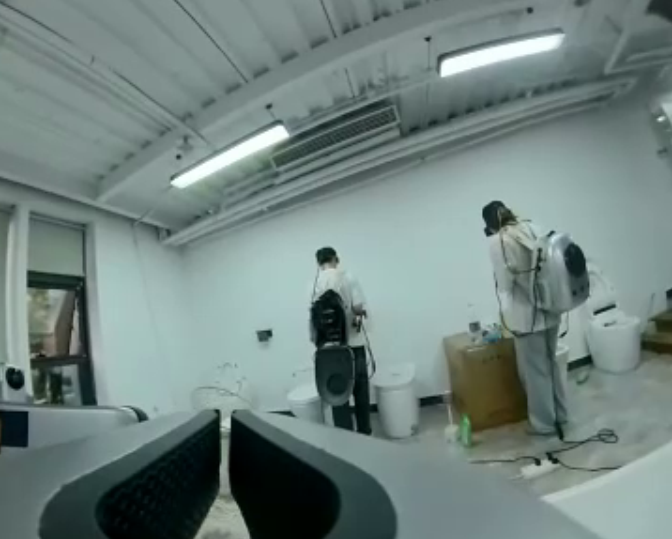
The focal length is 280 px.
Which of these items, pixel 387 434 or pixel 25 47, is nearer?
pixel 25 47

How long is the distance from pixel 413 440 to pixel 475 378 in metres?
0.678

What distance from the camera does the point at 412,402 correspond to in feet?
7.795

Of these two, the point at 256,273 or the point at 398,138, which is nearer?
the point at 398,138

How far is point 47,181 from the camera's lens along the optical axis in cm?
161.3

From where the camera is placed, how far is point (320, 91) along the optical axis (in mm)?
2290

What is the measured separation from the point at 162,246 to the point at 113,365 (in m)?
1.770

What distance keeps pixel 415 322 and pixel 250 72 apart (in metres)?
2.780

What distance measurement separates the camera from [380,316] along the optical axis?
3196 millimetres

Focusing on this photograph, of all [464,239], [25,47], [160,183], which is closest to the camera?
[25,47]

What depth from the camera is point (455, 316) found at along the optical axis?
3070mm

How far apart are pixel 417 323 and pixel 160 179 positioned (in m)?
3.177

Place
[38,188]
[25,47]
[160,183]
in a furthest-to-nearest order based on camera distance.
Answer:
[160,183]
[38,188]
[25,47]

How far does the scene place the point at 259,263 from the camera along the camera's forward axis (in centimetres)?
350.9

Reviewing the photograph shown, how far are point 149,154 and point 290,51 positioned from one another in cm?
148.0

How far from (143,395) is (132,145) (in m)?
2.646

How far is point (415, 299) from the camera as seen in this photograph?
10.356 ft

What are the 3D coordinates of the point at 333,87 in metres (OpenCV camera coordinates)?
(0.070, -1.559, 2.300)

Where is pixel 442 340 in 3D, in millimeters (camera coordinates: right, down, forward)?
(1122, 718, 3058)

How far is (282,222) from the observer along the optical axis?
352.5 centimetres

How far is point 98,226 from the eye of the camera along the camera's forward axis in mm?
2332

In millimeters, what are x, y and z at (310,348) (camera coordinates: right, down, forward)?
(-264, 914, 3280)
